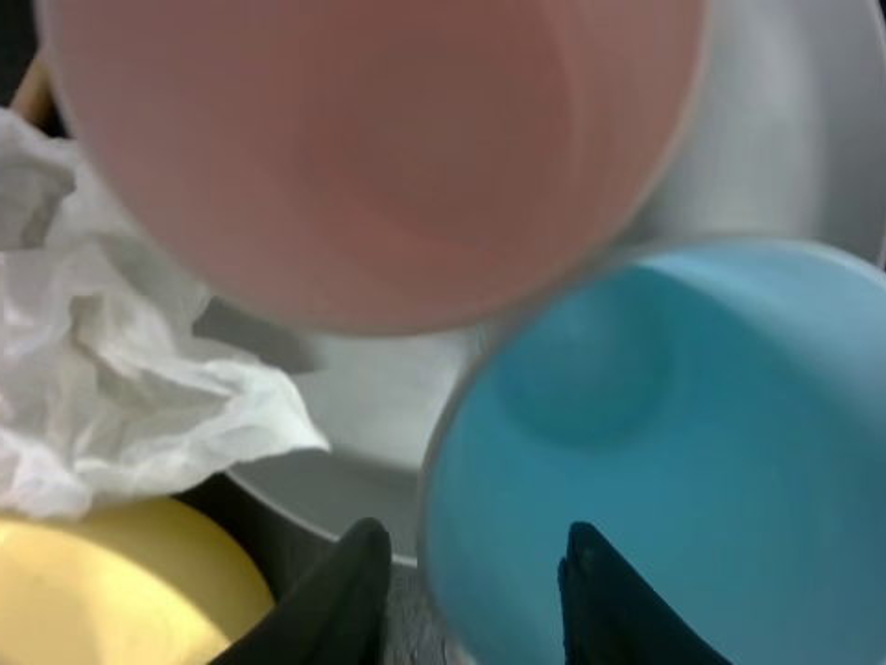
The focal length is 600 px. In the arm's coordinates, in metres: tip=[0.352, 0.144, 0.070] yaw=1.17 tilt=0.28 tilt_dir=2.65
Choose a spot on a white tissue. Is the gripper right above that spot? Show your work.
White tissue: pixel (67, 407)
Where the gripper would land: (469, 551)
Gap right in the image ≈ -0.077 m
Gap up in the image ≈ 0.016 m
Image right, in the arm's axes = (cos(yaw), sin(yaw)) = (cos(1.17), sin(1.17)) = (0.390, 0.921)
Image up, in the arm's axes = (-sin(yaw), cos(yaw)) = (-0.921, 0.390)
Move = gap right * image right + gap up * image up = -0.077 * (0.390, 0.921) + 0.016 * (-0.921, 0.390) = (-0.045, -0.065) m
Goal = tip + move = (0.352, 0.144) + (-0.045, -0.065) = (0.307, 0.079) m
Length of the move = sqrt((-0.045)^2 + (-0.065)^2) = 0.079 m
Lined up (within 0.02 m)? 0.079 >= 0.02, so no
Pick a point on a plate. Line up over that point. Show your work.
Plate: pixel (785, 169)
Where the gripper would land: (469, 551)
Gap right in the image ≈ 0.080 m
Gap up in the image ≈ 0.067 m
Image right, in the arm's axes = (cos(yaw), sin(yaw)) = (cos(1.17), sin(1.17)) = (0.390, 0.921)
Image up, in the arm's axes = (-sin(yaw), cos(yaw)) = (-0.921, 0.390)
Move = gap right * image right + gap up * image up = 0.080 * (0.390, 0.921) + 0.067 * (-0.921, 0.390) = (-0.031, 0.100) m
Goal = tip + move = (0.352, 0.144) + (-0.031, 0.100) = (0.321, 0.244) m
Length of the move = sqrt((-0.031)^2 + 0.100^2) = 0.105 m
Lined up before the move (within 0.02 m)? 0.105 >= 0.02, so no
